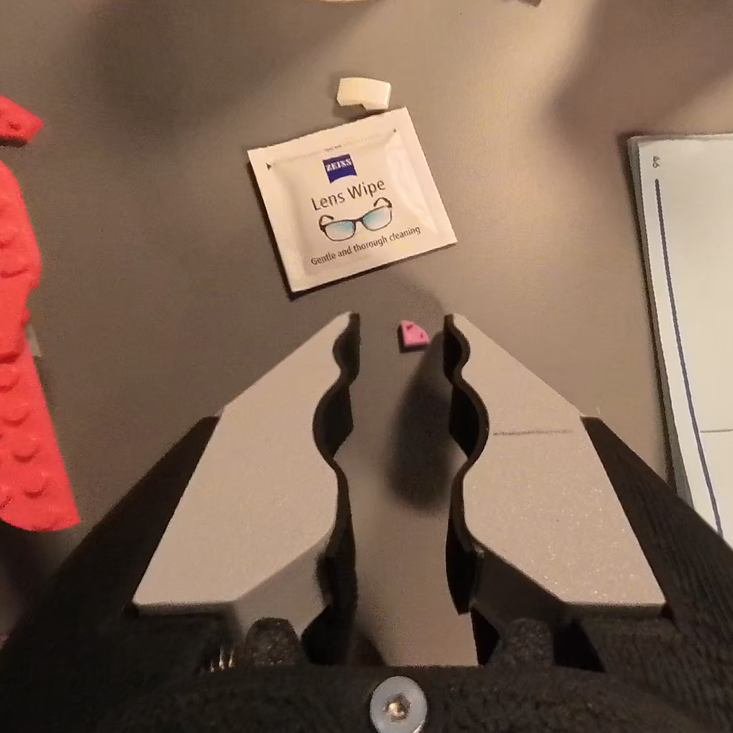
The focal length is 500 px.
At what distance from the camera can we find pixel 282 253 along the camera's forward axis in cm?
16.0

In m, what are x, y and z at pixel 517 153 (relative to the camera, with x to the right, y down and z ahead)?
(0.052, -0.072, 0.164)

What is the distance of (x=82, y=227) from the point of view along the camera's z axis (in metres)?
0.168

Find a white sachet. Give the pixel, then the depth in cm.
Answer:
[353, 198], 16.1 cm

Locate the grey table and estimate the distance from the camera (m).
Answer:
(170, 349), 0.160 m

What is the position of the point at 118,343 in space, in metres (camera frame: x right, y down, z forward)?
(-0.076, -0.007, 0.161)

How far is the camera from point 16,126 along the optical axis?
0.554ft

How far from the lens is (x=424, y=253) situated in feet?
0.525

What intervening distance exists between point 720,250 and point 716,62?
71 mm

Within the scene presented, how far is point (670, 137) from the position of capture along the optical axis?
15.9 centimetres

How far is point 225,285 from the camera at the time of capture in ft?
0.532

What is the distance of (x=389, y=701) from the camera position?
2.05 inches

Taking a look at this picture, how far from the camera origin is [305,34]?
0.175 meters

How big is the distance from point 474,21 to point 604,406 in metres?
0.141

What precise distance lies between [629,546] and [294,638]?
0.047 metres
